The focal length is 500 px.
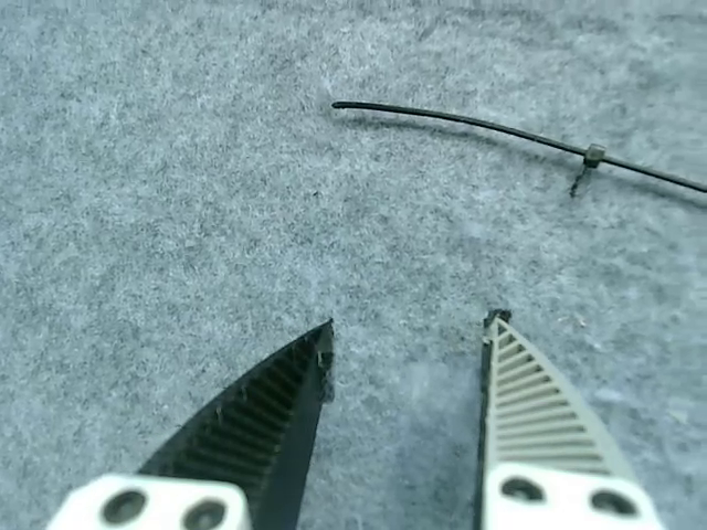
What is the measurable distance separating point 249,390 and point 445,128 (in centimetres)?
9.1

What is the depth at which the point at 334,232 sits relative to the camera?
0.504ft

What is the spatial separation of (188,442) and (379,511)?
0.227 ft

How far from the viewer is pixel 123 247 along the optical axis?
0.183 m

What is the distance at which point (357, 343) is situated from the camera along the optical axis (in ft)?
0.479

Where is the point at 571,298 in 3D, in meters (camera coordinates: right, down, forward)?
(0.056, 0.009, 0.127)

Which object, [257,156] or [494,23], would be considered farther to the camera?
[257,156]

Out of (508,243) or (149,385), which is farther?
(149,385)

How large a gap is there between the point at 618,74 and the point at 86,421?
0.201 meters

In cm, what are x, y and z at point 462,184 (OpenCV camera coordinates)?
(3.1, -2.3, 14.1)

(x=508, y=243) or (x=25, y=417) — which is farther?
(x=25, y=417)

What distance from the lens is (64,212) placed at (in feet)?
0.644

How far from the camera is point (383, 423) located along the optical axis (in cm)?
14.0

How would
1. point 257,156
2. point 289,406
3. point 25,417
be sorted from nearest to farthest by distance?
point 289,406, point 257,156, point 25,417

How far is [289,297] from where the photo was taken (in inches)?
6.14

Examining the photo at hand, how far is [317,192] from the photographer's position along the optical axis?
15.7cm

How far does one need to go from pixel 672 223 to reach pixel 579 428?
6.3 cm

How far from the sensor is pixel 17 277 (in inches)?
7.87

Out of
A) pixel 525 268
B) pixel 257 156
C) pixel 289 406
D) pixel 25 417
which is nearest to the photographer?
pixel 289 406

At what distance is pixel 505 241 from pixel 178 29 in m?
0.145

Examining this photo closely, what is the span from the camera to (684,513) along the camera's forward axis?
11.3cm

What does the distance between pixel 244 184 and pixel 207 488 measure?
0.110m

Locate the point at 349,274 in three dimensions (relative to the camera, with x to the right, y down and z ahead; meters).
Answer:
(-0.001, 0.003, 0.150)
